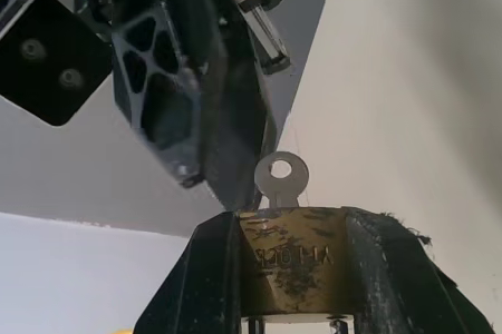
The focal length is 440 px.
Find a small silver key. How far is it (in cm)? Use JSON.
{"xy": [281, 176], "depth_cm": 10.9}
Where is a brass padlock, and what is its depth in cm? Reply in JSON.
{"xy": [290, 272], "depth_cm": 8.6}
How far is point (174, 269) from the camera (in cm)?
8.0
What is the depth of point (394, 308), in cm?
6.5
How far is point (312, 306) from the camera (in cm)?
8.5
